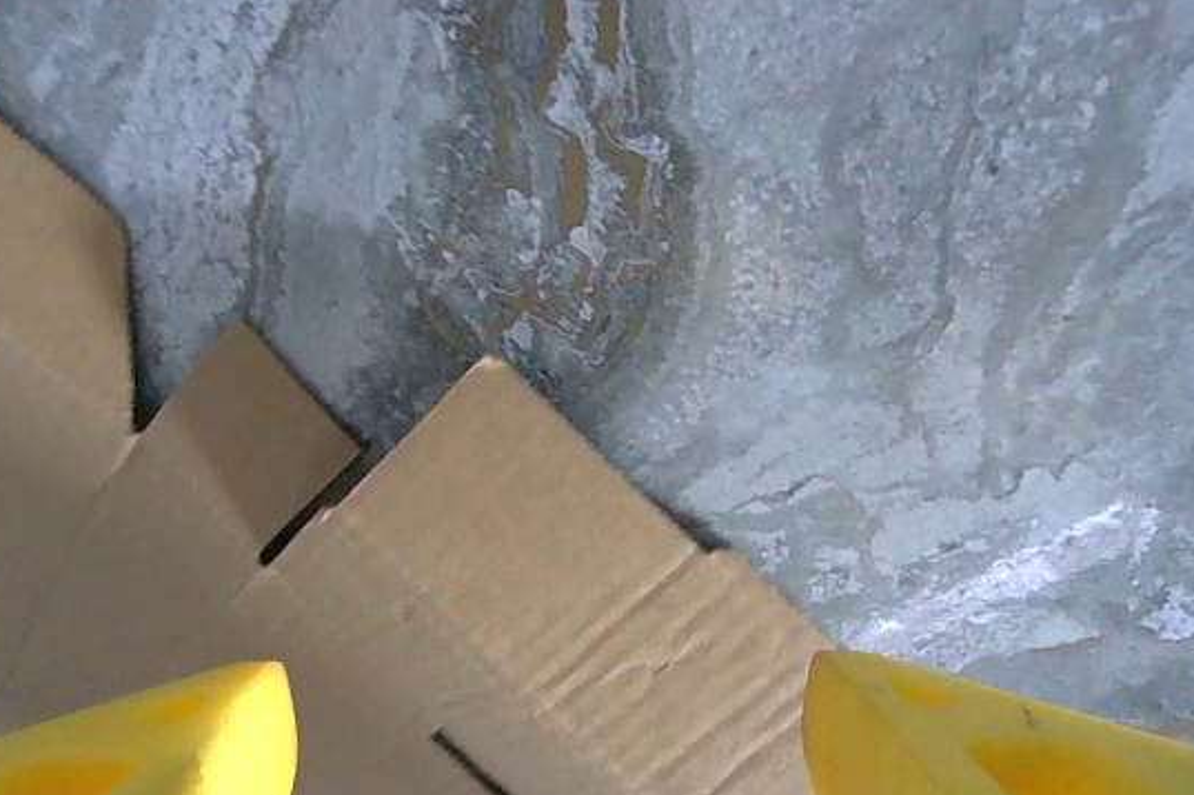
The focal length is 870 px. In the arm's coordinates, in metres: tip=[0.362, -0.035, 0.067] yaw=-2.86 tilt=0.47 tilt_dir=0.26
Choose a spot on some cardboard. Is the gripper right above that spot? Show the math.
Cardboard: at (549, 691)
Where the gripper would land: (695, 468)
Offset right in the picture: about -0.022 m
Offset up in the picture: about -0.049 m
Picture right, in the arm's axes = (cos(yaw), sin(yaw)) = (cos(-2.86), sin(-2.86)) = (-0.961, -0.278)
Picture up, in the arm's axes = (-sin(yaw), cos(yaw)) = (0.278, -0.961)
Move = offset right * picture right + offset up * picture up = -0.022 * (-0.961, -0.278) + (-0.049) * (0.278, -0.961) = (0.008, 0.053) m
New position = tip + move = (0.362, -0.035) + (0.008, 0.053) = (0.370, 0.018) m
Distance to move = sqrt(0.008^2 + 0.053^2) = 0.054 m
Lined up (within 0.02 m)? 0.054 >= 0.02, so no
